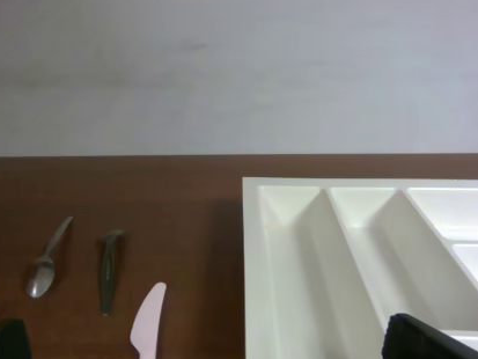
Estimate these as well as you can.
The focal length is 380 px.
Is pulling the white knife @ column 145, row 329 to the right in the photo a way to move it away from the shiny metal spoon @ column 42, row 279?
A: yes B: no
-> A
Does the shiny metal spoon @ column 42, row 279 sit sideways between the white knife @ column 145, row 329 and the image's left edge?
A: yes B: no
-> A
